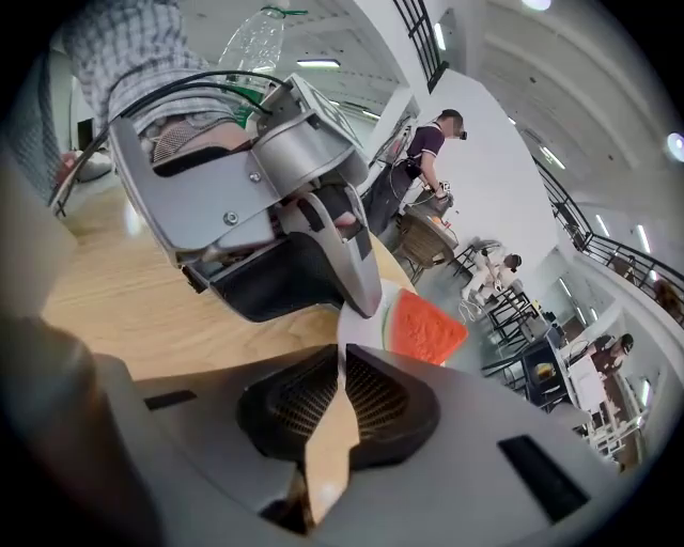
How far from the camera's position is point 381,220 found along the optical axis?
1310mm

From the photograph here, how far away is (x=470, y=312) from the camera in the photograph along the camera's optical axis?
1882 millimetres

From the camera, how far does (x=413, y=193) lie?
2.65 metres

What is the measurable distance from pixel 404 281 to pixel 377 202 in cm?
114.8

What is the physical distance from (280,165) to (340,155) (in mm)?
39

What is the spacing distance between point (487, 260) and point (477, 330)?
1089 mm

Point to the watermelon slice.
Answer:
(423, 327)

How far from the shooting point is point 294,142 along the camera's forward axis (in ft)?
0.27

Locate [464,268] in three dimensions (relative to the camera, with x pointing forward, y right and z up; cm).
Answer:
(270.7, 237.0, -1.3)

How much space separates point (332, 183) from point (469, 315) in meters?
2.53

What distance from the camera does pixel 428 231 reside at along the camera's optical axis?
40.83 inches

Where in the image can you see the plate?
[357,327]

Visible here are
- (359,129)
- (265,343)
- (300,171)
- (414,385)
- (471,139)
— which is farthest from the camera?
(359,129)

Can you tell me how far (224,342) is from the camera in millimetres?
95

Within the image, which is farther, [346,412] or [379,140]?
[379,140]

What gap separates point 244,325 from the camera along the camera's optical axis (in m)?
0.11

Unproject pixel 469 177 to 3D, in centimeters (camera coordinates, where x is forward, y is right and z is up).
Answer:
(210.0, 215.0, 152.1)

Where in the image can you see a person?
[428, 151]

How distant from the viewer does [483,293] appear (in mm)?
2136

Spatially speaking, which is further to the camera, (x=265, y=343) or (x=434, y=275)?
(x=434, y=275)
